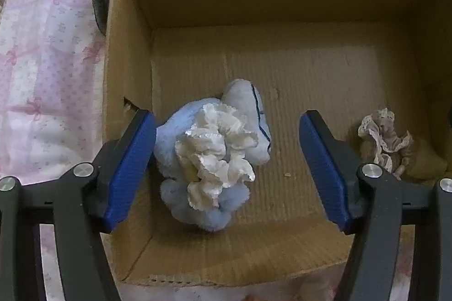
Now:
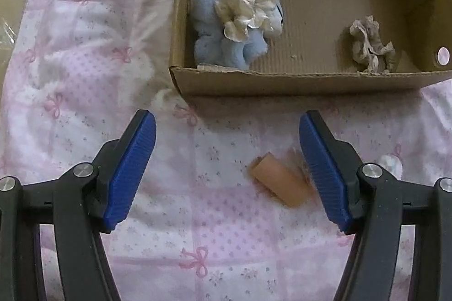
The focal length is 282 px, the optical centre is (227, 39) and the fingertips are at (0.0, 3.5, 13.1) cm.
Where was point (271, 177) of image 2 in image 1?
out of view
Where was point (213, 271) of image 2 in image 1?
out of view
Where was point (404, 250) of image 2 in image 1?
out of view
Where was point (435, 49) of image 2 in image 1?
out of view
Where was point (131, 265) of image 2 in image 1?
out of view
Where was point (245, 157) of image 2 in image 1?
[232, 299]
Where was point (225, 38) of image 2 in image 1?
[191, 204]
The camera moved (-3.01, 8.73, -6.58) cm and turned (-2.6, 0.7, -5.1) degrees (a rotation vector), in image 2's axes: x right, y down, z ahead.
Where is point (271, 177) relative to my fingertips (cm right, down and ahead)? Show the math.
Same point in image 1: out of view, so can't triangulate
Depth ≈ 19.8 cm
Right of the camera ≈ 3.4 cm
Down from the camera ≈ 10.7 cm
Offset = (right, down, depth) − fingertips = (3.4, 10.7, 19.8) − (0.0, 3.5, 13.1) = (3.4, 7.2, 6.7) cm
Between the fingers? no
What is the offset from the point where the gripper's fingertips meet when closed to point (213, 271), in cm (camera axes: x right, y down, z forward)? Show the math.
Same point in image 1: out of view, so can't triangulate
Depth ≈ 15.1 cm
Right of the camera ≈ -1.0 cm
Down from the camera ≈ 16.6 cm
Offset = (right, down, depth) − fingertips = (-1.0, 16.6, 15.1) − (0.0, 3.5, 13.1) = (-1.0, 13.1, 2.0) cm
Between the fingers? no
